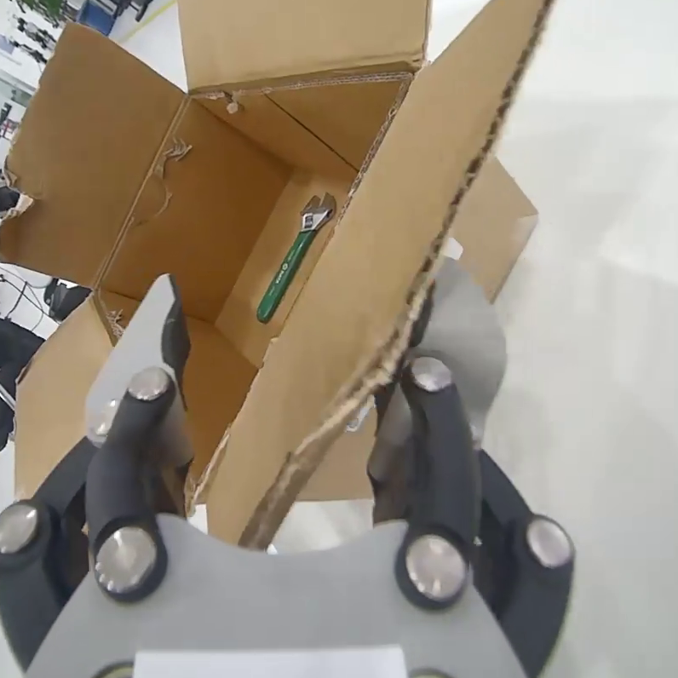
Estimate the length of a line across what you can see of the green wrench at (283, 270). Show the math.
True size ≈ 15.1 cm
Edge pixels: (255, 318), (328, 194)
Apparent size = √((328 - 255)² + (318 - 194)²) = 144 px
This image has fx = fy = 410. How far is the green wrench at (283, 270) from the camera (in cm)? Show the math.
Distance from the camera = focal length × true size / apparent size = 410 × 15.1 / 144 = 43.0 cm
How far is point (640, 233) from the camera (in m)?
0.23
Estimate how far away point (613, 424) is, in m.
0.21
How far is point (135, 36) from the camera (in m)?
4.53
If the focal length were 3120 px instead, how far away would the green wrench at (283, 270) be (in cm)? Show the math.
Distance from the camera = focal length × true size / apparent size = 3120 × 15.1 / 144 = 327.2 cm
